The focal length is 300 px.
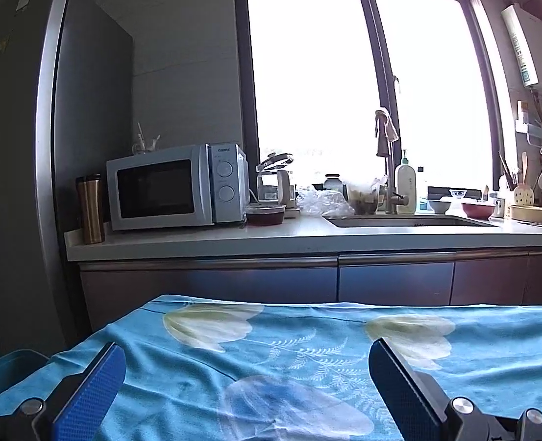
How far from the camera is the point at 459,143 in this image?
1.36m

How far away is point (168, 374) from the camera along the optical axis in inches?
11.93

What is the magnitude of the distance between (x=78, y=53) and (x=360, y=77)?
122.8cm

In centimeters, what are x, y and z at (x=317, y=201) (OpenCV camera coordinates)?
(18.1, -7.5, 117.5)

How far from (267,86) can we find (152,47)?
1.943 ft

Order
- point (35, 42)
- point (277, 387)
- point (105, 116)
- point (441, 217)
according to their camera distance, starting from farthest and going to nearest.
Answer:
point (441, 217) → point (105, 116) → point (35, 42) → point (277, 387)

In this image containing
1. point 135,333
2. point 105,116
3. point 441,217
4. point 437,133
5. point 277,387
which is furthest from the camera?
point 437,133

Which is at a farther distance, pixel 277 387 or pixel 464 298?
pixel 464 298

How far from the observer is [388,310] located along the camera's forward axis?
427 mm

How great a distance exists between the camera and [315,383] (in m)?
0.29

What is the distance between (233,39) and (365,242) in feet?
3.63

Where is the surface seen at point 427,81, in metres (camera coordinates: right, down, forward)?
(0.831, -0.761, 1.330)

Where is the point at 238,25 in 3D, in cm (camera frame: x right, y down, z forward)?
(-13.6, -99.0, 128.8)

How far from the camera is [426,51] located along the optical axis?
4.289 ft

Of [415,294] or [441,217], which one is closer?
[415,294]

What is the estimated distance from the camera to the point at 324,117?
1.36 metres

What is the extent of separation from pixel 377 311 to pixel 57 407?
441 millimetres

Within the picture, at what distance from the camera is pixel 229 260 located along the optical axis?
0.73 meters

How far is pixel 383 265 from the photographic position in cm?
71.6

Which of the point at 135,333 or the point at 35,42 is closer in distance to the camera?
the point at 135,333

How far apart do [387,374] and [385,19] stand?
1.77 meters

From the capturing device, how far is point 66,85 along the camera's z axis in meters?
0.74

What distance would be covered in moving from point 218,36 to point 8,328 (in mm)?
1480
